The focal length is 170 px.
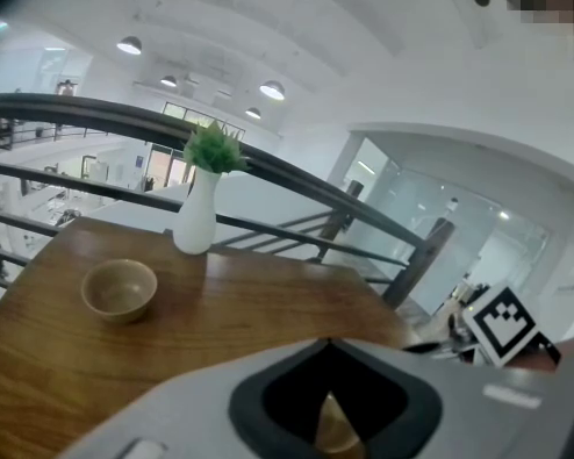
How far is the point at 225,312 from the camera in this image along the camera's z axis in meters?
0.315

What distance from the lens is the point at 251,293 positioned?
1.274ft

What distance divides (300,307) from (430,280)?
3.513 m

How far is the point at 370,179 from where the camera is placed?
4.067 metres

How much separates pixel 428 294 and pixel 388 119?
10.293 ft

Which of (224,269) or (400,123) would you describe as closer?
(224,269)

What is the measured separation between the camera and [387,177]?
380.9 cm

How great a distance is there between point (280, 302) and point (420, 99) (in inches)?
104.32

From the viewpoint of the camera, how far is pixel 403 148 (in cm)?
338.9

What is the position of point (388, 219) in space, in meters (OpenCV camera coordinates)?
(0.535, -0.067, 0.837)

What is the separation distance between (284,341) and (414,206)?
416.1cm

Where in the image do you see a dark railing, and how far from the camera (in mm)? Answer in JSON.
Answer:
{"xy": [289, 172], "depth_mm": 569}

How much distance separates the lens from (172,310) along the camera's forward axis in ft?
0.891

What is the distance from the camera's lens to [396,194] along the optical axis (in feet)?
12.249

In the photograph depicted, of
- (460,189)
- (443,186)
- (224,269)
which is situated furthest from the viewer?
(443,186)

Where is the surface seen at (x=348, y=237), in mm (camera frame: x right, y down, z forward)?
(1655, 203, 4583)

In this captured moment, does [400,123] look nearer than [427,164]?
Yes

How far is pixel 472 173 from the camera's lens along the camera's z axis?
84.46 inches
